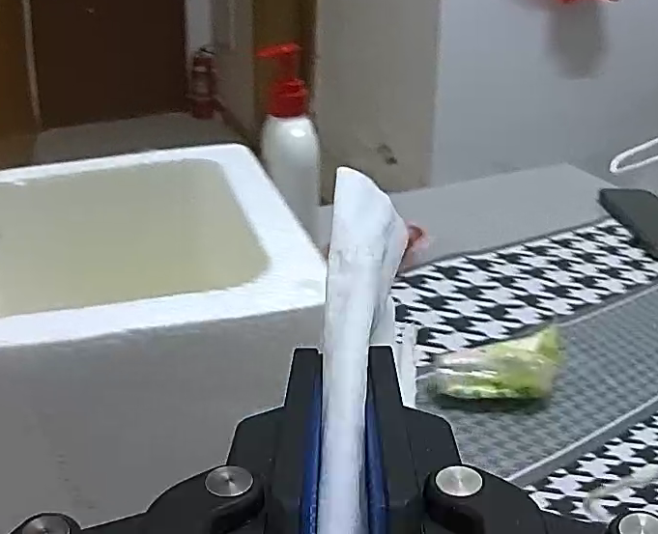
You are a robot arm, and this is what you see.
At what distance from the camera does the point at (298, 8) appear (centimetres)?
Close to 272.3 centimetres.
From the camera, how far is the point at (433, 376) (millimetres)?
Depth: 401 millimetres.
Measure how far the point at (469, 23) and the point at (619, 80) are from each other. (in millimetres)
Roughly 678 millimetres in a straight line.
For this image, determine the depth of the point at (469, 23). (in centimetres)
Around 144.0 centimetres.
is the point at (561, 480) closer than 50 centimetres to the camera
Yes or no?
Yes.
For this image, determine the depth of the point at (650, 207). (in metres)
Approximately 0.624 metres.
